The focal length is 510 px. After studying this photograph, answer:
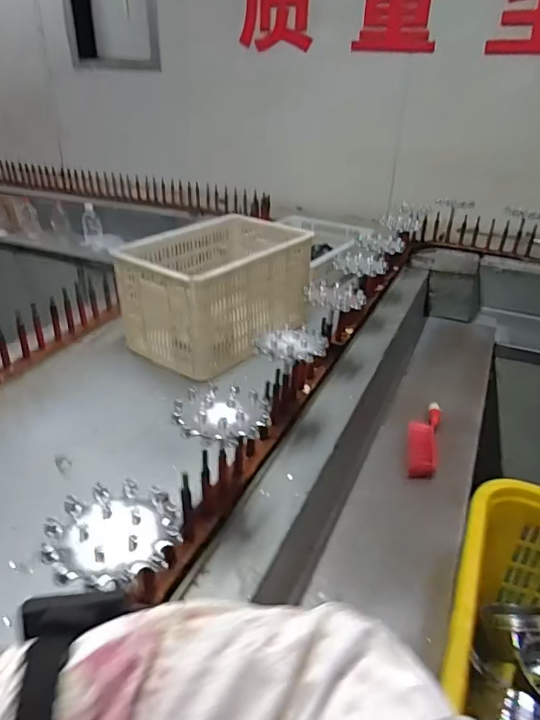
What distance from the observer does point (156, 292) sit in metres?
1.146

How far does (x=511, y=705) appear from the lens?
0.758 metres

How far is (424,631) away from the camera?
847 millimetres

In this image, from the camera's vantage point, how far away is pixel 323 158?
2.530 metres

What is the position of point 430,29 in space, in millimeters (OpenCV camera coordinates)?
(663, -1366, 2124)

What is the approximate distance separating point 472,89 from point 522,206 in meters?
0.521

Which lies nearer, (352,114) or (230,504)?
(230,504)

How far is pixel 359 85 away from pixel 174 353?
5.819 feet

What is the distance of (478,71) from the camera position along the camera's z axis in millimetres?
2037

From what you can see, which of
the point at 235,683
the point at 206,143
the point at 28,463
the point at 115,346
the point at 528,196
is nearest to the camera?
the point at 235,683

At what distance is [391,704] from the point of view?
0.252m

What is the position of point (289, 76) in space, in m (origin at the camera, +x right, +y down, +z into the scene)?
(0.094, -1.370, 2.476)

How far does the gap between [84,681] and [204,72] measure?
284.3 centimetres

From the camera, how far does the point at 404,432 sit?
1.288 metres

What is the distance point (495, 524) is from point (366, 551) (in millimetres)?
272

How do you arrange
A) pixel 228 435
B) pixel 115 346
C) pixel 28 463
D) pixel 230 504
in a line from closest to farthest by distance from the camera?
pixel 228 435 < pixel 230 504 < pixel 28 463 < pixel 115 346

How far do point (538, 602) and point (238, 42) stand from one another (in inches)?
102.99

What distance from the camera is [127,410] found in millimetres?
1073

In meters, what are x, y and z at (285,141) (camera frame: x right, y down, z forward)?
(0.077, -1.103, 2.588)

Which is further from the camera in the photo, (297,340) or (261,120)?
(261,120)

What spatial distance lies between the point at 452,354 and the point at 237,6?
1.975 m

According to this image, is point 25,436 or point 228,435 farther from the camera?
point 25,436

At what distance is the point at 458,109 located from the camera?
6.662 feet
